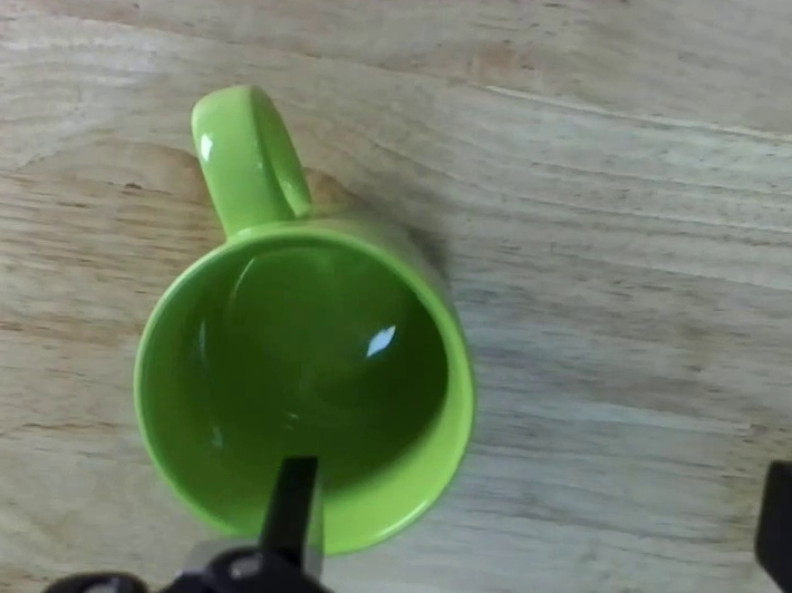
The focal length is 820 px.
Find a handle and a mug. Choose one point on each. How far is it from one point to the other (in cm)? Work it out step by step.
Handle: at (251, 168), depth ≈ 20.2 cm
Mug: at (301, 358), depth ≈ 29.2 cm
Gap across the image ≈ 4.3 cm
Depth gap = 29.2 - 20.2 = 9.0 cm
Distance = sqrt(gap across the image^2 + depth gap^2) = sqrt(4.3^2 + 9.0^2) = 10.0 cm
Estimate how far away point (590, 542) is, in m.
0.321
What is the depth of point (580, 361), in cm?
29.8
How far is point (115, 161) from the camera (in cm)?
27.8
